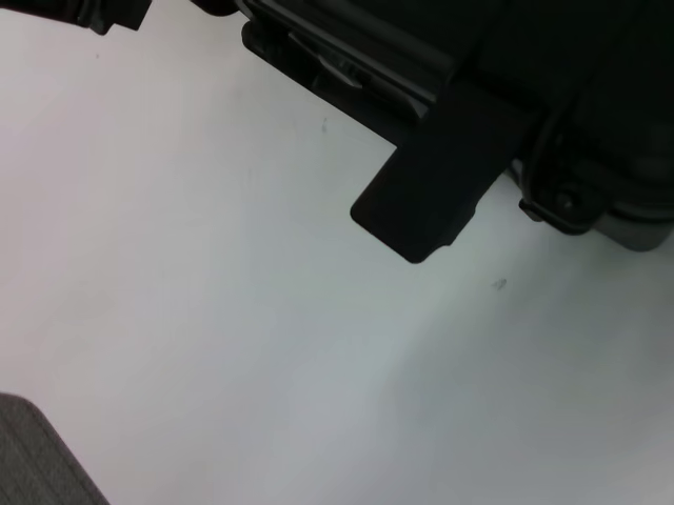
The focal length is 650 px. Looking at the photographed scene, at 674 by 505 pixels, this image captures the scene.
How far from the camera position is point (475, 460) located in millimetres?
279

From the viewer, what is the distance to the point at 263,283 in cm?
33.2

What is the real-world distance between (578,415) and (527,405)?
2.0 centimetres

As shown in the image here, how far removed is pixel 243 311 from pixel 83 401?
0.117 m

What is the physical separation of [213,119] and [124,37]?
0.301 feet

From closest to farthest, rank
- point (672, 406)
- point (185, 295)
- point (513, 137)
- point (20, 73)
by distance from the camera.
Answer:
point (513, 137) < point (672, 406) < point (185, 295) < point (20, 73)

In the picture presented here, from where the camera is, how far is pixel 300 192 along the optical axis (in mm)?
331

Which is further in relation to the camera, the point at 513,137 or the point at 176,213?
the point at 176,213

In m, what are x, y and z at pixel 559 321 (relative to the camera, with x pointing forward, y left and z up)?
(0.270, -0.098, -0.031)

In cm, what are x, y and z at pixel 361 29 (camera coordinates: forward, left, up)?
(19.6, -1.3, 6.5)

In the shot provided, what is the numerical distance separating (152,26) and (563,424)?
1.022 feet

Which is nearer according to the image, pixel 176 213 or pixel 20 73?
pixel 176 213

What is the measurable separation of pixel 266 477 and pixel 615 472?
15.5 centimetres

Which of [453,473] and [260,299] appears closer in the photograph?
[453,473]

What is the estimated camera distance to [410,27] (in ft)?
0.598

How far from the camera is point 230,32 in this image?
0.367 metres

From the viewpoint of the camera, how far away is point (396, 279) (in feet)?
0.988

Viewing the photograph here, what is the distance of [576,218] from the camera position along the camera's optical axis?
7.01 inches

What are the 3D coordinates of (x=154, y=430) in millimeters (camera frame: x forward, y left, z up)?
(352, 89, -99)

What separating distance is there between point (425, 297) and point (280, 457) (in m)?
0.105

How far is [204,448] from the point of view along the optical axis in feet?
1.105

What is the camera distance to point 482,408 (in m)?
0.280

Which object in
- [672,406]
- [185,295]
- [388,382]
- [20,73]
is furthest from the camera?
[20,73]
